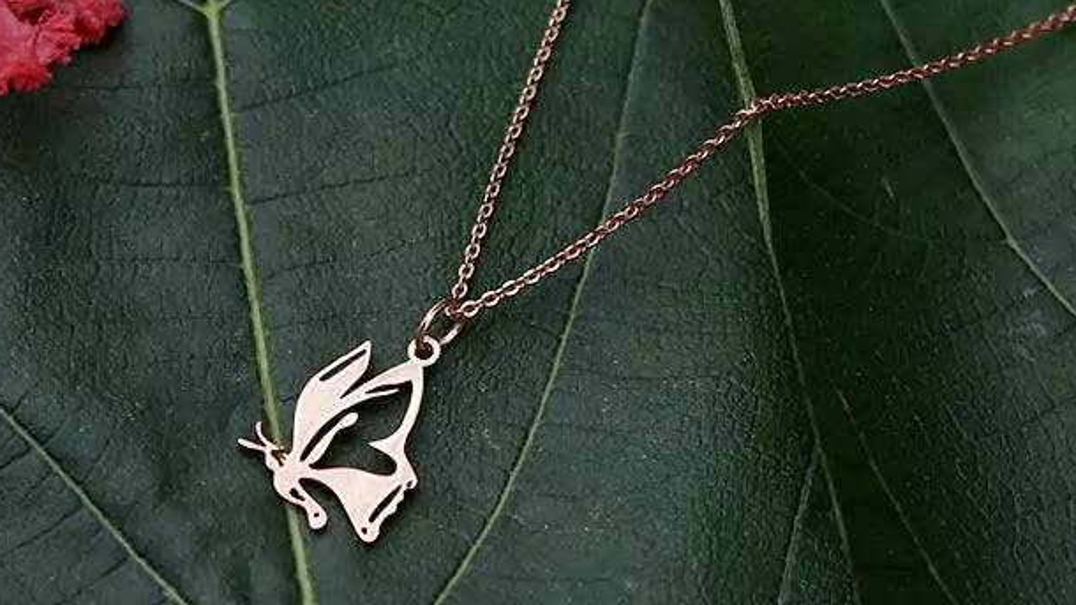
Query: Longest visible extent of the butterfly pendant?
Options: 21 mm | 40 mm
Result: 21 mm
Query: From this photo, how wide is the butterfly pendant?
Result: 14 mm
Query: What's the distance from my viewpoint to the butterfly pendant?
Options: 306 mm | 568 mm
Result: 306 mm
